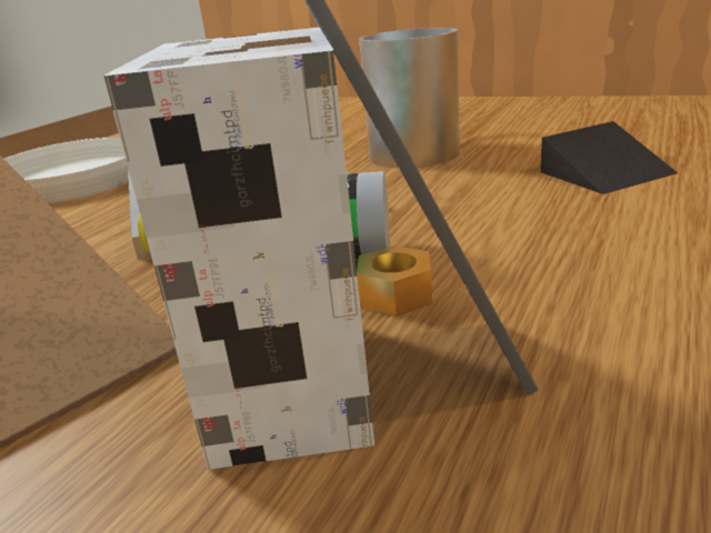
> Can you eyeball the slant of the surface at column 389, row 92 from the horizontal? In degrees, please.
90
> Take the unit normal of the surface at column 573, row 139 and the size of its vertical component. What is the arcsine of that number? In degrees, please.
67
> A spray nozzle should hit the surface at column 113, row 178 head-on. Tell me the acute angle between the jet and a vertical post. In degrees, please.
79
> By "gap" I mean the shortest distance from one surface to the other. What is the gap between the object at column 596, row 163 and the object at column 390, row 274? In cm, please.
18
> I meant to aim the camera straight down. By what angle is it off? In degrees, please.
64
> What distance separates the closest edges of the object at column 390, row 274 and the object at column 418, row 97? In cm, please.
21
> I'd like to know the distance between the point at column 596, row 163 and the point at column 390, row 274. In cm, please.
24
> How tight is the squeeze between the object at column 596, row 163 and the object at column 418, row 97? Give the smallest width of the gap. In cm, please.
9
